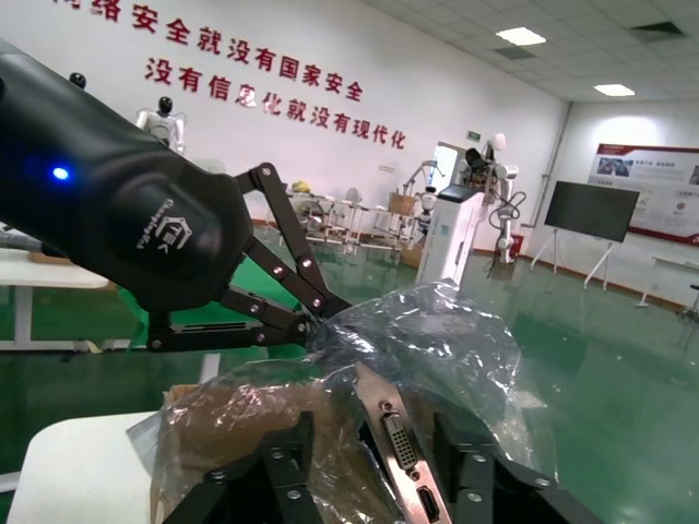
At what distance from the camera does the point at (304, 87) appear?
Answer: 5.63 m
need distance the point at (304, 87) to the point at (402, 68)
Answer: 1.48 m
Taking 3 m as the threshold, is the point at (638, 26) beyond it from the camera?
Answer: yes
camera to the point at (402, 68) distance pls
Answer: 6.04 m
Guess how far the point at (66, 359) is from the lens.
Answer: 2.00 m
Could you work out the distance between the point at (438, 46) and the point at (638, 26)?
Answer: 2.49 m
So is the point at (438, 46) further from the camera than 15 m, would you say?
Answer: no
